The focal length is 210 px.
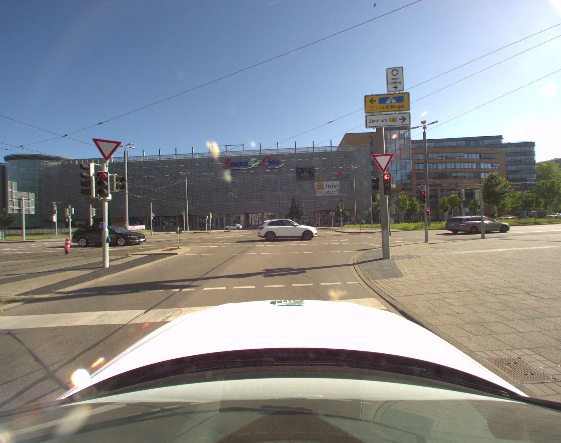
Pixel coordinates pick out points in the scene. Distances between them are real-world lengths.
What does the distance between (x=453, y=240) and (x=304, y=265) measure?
11.4m

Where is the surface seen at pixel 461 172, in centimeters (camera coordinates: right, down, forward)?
(5638, -1518, 6696)

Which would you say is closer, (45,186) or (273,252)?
(273,252)

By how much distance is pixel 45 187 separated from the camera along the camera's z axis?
6665cm

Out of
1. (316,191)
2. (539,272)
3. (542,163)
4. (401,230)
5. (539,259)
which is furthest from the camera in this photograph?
(542,163)

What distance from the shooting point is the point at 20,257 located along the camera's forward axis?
10.3 meters

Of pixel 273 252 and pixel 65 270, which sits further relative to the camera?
pixel 273 252

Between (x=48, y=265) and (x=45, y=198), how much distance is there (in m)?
90.3

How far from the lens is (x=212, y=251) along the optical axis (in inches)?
421

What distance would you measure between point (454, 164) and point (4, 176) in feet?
491

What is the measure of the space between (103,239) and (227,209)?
57.7 meters

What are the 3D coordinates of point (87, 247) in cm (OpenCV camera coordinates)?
(-1362, 187, 1456)

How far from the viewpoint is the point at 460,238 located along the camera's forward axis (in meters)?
14.6

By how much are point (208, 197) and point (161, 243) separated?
164 feet

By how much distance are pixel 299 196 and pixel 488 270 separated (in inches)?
2273

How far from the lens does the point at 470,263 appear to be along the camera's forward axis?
6239 millimetres

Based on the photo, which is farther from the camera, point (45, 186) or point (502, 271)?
point (45, 186)

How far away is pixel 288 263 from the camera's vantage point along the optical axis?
7.63m

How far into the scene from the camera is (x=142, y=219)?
215ft

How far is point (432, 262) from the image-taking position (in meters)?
6.78

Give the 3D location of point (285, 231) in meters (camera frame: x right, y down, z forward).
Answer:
(0.09, 0.80, 15.68)

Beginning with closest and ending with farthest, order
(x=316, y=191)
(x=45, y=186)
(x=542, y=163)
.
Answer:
(x=316, y=191)
(x=45, y=186)
(x=542, y=163)

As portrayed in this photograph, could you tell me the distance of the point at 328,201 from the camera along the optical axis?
62.0 metres
